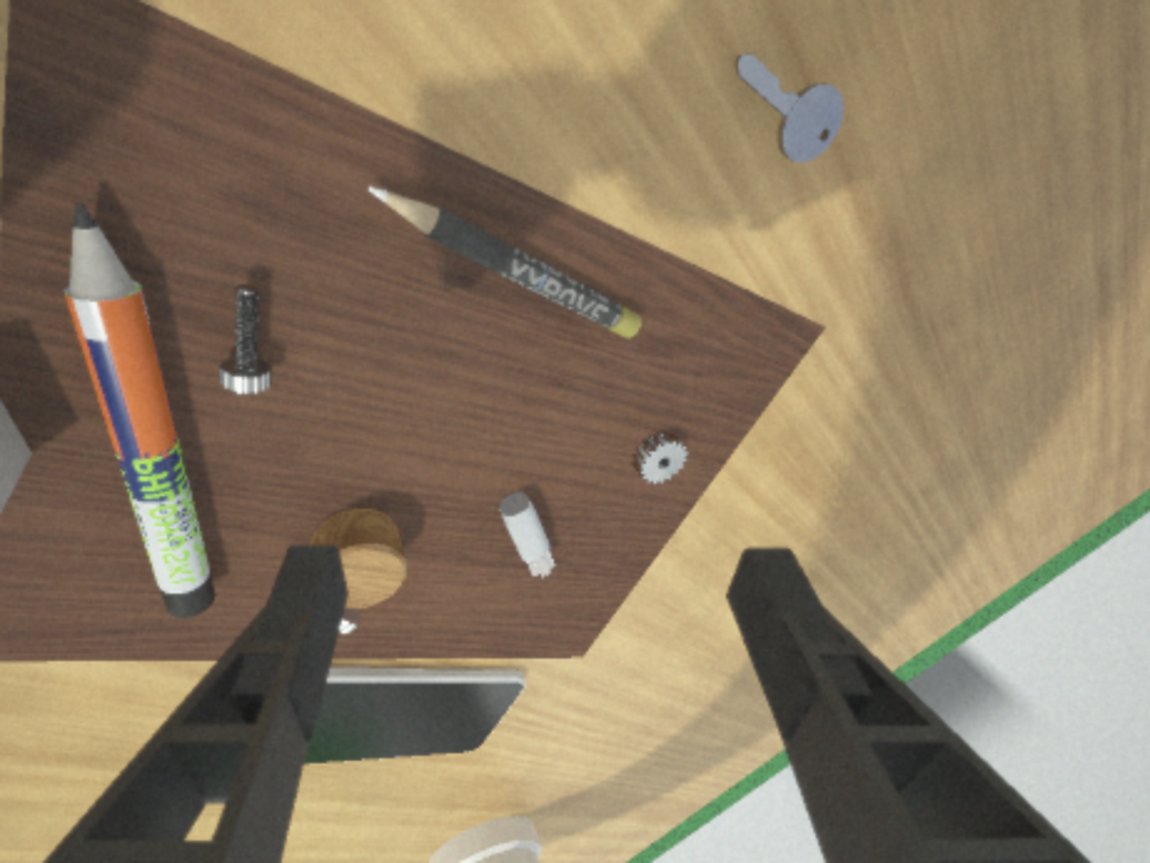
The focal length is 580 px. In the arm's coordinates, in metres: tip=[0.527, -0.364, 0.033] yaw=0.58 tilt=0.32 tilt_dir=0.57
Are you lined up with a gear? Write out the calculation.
Gear: pixel (659, 457)
Spot straight below the gripper: (427, 345)
Error right in the picture ≈ 0.098 m
Error up in the picture ≈ -0.066 m
Picture right, in the arm's axes = (cos(yaw), sin(yaw)) = (cos(0.58), sin(0.58)) = (0.836, 0.548)
Picture up, in the arm's axes = (-sin(yaw), cos(yaw)) = (-0.548, 0.836)
Move = error right × picture right + error up × picture up = 0.098 × (0.836, 0.548) + (-0.066) × (-0.548, 0.836) = (0.118, -0.001) m
New position = tip + move = (0.527, -0.364) + (0.118, -0.001) = (0.645, -0.365) m
Length of the move = √(0.118² + (-0.001)²) = 0.118 m
Lined up (within 0.02 m)? 0.118 ≥ 0.02, so no
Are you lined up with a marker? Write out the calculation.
Marker: pixel (138, 415)
Spot straight below the gripper: (427, 345)
Error right in the picture ≈ -0.087 m
Error up in the picture ≈ -0.001 m
Picture right, in the arm's axes = (cos(yaw), sin(yaw)) = (cos(0.58), sin(0.58)) = (0.836, 0.548)
Picture up, in the arm's axes = (-sin(yaw), cos(yaw)) = (-0.548, 0.836)
Move = error right × picture right + error up × picture up = -0.087 × (0.836, 0.548) + (-0.001) × (-0.548, 0.836) = (-0.072, -0.049) m
New position = tip + move = (0.527, -0.364) + (-0.072, -0.049) = (0.455, -0.413) m
Length of the move = √((-0.072)² + (-0.049)²) = 0.087 m
Lined up (within 0.02 m)? 0.087 ≥ 0.02, so no
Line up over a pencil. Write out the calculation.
Pencil: pixel (512, 263)
Spot straight below the gripper: (427, 345)
Error right in the picture ≈ 0.026 m
Error up in the picture ≈ 0.029 m
Picture right, in the arm's axes = (cos(yaw), sin(yaw)) = (cos(0.58), sin(0.58)) = (0.836, 0.548)
Picture up, in the arm's axes = (-sin(yaw), cos(yaw)) = (-0.548, 0.836)
Move = error right × picture right + error up × picture up = 0.026 × (0.836, 0.548) + 0.029 × (-0.548, 0.836) = (0.006, 0.038) m
New position = tip + move = (0.527, -0.364) + (0.006, 0.038) = (0.533, -0.326) m
Length of the move = √(0.006² + 0.038²) = 0.038 m
Lined up before moving (within 0.02 m)? 0.038 ≥ 0.02, so no
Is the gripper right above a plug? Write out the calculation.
Plug: pixel (527, 532)
Spot straight below the gripper: (427, 345)
Error right in the picture ≈ 0.035 m
Error up in the picture ≈ -0.087 m
Picture right, in the arm's axes = (cos(yaw), sin(yaw)) = (cos(0.58), sin(0.58)) = (0.836, 0.548)
Picture up, in the arm's axes = (-sin(yaw), cos(yaw)) = (-0.548, 0.836)
Move = error right × picture right + error up × picture up = 0.035 × (0.836, 0.548) + (-0.087) × (-0.548, 0.836) = (0.077, -0.054) m
New position = tip + move = (0.527, -0.364) + (0.077, -0.054) = (0.604, -0.418) m
Length of the move = √(0.077² + (-0.054)²) = 0.094 m
Lined up (within 0.02 m)? 0.094 ≥ 0.02, so no
